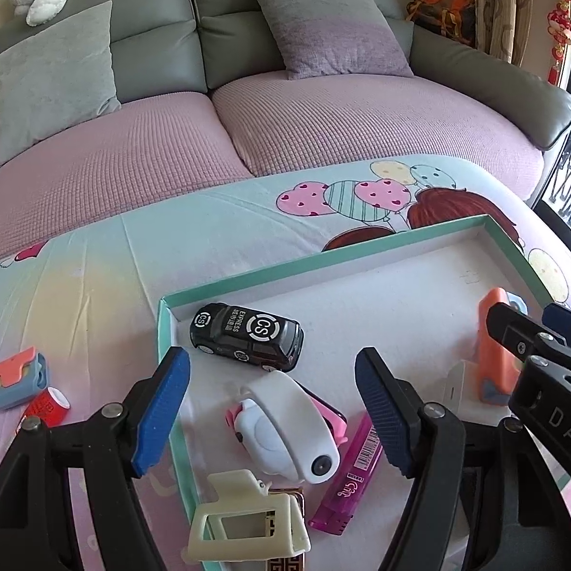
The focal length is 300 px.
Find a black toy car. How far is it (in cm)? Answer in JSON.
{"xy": [248, 338], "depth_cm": 16.7}
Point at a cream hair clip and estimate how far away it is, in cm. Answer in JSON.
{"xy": [245, 520], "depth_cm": 12.4}
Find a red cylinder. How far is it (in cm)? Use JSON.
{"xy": [47, 407], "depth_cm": 14.9}
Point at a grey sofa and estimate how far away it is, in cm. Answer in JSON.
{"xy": [194, 41], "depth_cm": 63.6}
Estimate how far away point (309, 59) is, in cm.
57.4
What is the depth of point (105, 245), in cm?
26.3
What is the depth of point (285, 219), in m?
0.268
